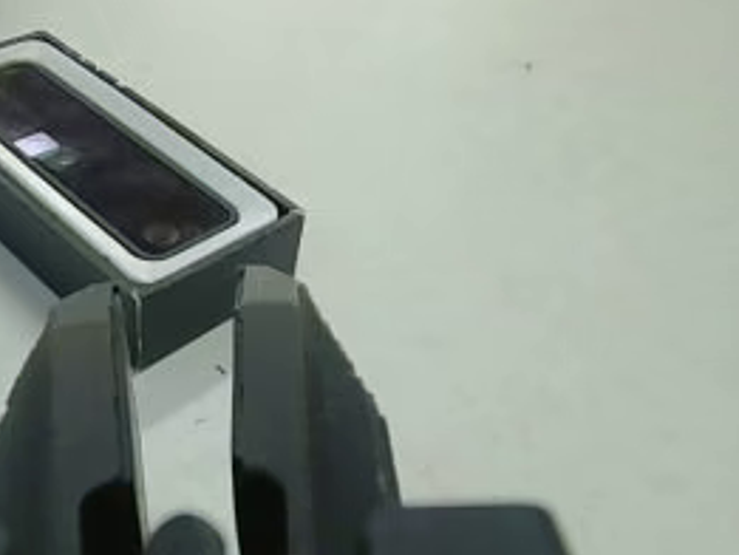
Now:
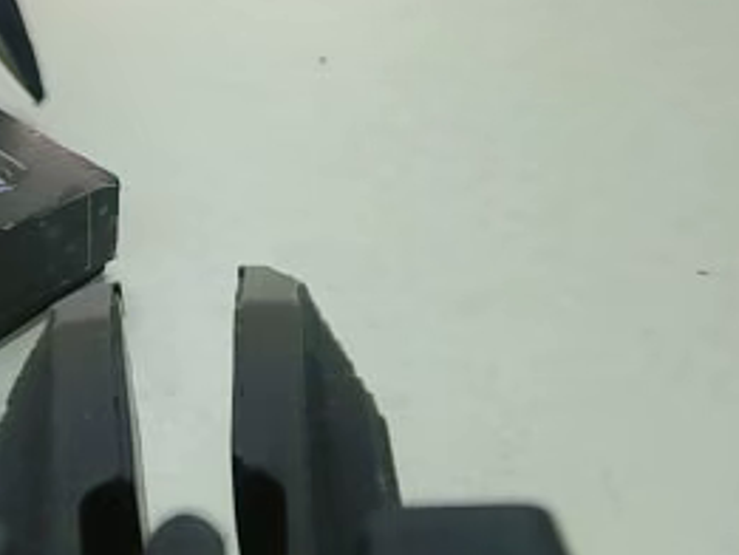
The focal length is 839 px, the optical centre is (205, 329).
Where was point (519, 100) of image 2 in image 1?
out of view
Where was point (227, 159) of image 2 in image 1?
[426, 166]
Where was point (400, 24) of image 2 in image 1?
[610, 36]
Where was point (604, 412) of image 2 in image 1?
out of view
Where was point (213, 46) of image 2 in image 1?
[400, 40]
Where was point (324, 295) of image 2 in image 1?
[556, 338]
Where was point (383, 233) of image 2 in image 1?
[620, 271]
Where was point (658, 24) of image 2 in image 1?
out of view
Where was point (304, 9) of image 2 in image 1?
[499, 11]
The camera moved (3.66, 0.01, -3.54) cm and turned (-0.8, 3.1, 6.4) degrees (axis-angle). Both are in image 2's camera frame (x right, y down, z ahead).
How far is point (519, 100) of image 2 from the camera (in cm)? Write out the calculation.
Same point in image 1: out of view, so can't triangulate
Estimated depth ≈ 30.4 cm
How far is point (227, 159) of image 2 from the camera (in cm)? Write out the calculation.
Same point in image 1: (426, 166)
Lens distortion: small
Without the rotation = (426, 166) rotated by (0.8, -3.1, -6.4) degrees = (359, 135)
Parallax in x = 359 − 227 = 132 px
Pixels from centre = 359 − 205 = 154 px
Depth = (focal length × move right − pixels from centre × move ahead) ÷ parallax = (839 × 3.66 − 154 × (-3.54)) ÷ 132 = (3070.74 − (-545.16)) ÷ 132 = 3615.9 ÷ 132 = 27.4 cm
